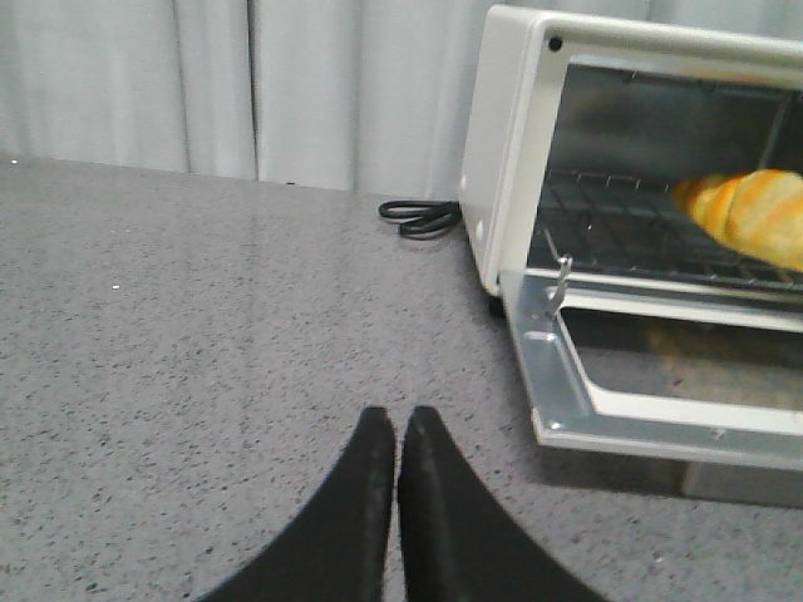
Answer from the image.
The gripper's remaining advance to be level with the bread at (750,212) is 10.7 in.
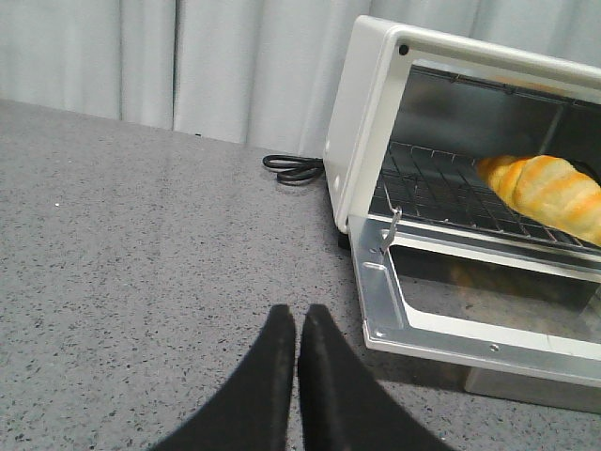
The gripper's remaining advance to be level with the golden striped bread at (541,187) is 10.7 in.
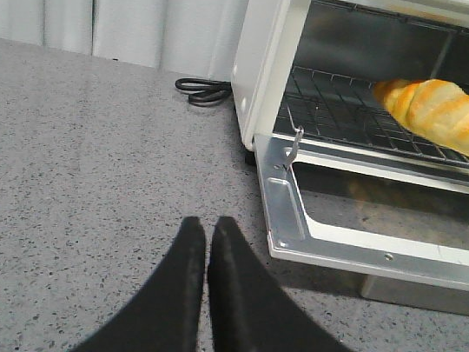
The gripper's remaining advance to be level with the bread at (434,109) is 10.7 in.
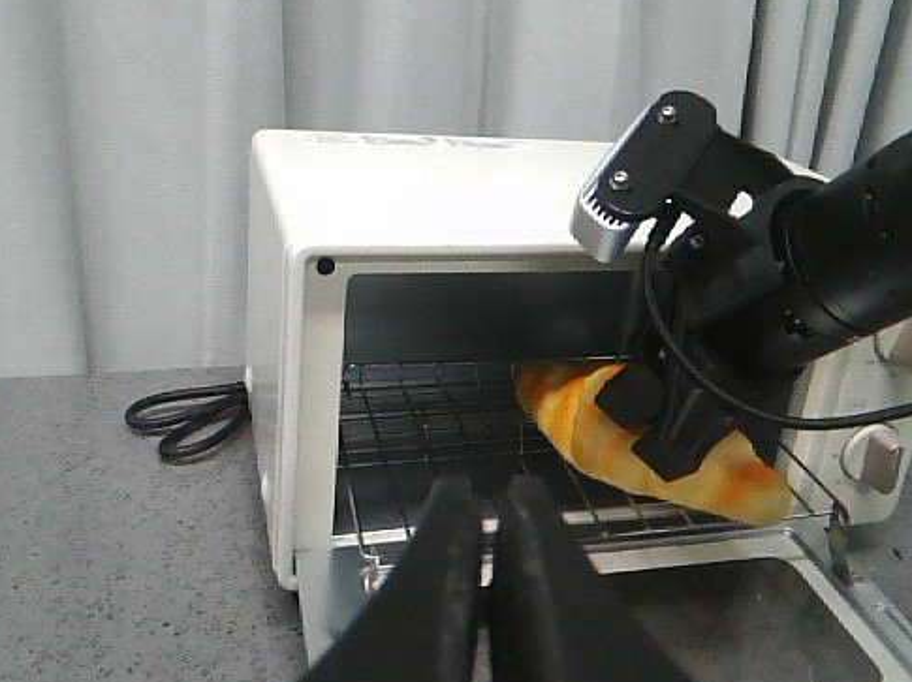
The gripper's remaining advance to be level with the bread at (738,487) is 11.3 in.
